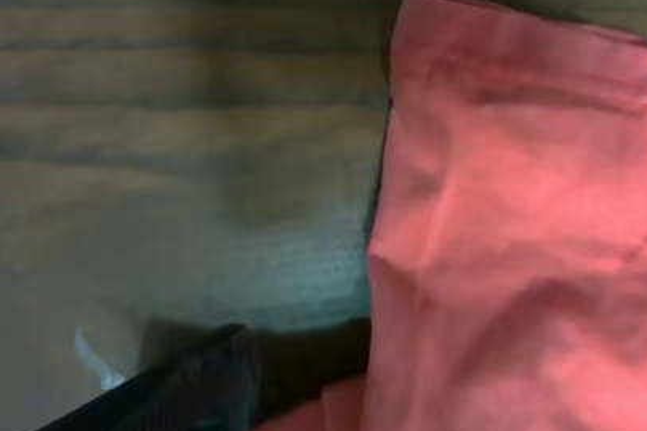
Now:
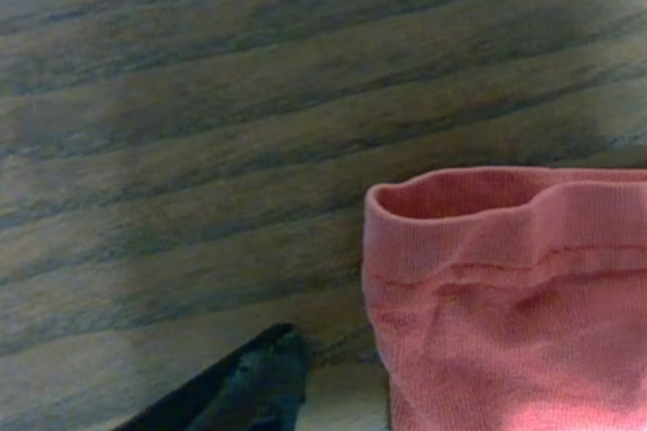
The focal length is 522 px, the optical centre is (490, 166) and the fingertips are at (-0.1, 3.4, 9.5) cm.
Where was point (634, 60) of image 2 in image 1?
out of view
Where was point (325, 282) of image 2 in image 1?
[358, 50]
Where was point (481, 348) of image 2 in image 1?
[452, 107]
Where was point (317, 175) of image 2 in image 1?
out of view
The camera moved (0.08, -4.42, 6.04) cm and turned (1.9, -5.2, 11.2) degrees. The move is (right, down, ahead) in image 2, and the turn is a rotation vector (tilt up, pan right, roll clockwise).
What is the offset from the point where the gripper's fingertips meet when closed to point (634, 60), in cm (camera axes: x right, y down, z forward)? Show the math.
Same point in image 1: out of view, so can't triangulate
Depth by eye: about 10.2 cm
Right of the camera = (x - centre x) * depth / focal length = (634 - 490) * 10.2 / 522 = 2.8 cm
Down from the camera = (y - centre y) * depth / focal length = (60 - 166) * 10.2 / 522 = -2.1 cm
Offset = (right, down, depth) - fingertips = (2.8, -2.1, 10.2) - (-0.1, 3.4, 9.5) = (2.9, -5.5, 0.7) cm
If I closed now, would that point be between the fingertips? no
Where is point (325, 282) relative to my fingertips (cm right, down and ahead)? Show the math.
Same point in image 1: (358, 50)
Lens distortion: small
Corrected for the turn = (358, 50) rotated by (-1.9, 5.2, -11.2) degrees = (390, 93)
Disparity in y = 93 - 282 = -189 px
Pixels from centre = 93 - 166 = -73 px
Depth = (focal length * move down - pixels from centre * move ahead) / disparity = (522 * (-4.42) - (-73) * 6.04) / (-189) = (-2307.24 - (-440.92)) / (-189) = -1866.32 / (-189) = 9.9 cm
Right of the camera = (x - centre x) * depth / focal length = (325 - 490) * 9.9 / 522 = -3.1 cm
Down from the camera = (y - centre y) * depth / focal length = (282 - 166) * 9.9 / 522 = 2.2 cm
Offset = (right, down, depth) - fingertips = (-3.1, 2.2, 9.9) - (-0.1, 3.4, 9.5) = (-3.0, -1.2, 0.4) cm
If I closed now, would that point be between the fingertips? maybe
